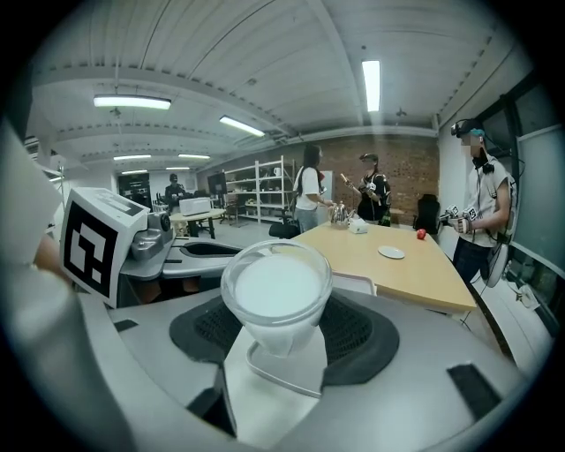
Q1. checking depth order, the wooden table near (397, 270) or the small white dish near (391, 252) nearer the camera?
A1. The wooden table

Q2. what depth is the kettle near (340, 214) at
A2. 1.08 m

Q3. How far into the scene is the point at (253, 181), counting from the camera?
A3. 4.42 m

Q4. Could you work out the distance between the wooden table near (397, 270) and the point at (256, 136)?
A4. 4.45 m

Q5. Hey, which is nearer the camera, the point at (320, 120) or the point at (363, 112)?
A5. The point at (363, 112)

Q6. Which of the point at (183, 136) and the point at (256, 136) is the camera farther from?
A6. The point at (256, 136)

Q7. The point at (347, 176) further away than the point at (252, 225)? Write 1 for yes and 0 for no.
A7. 0

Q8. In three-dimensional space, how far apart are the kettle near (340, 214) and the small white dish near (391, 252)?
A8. 0.54 m

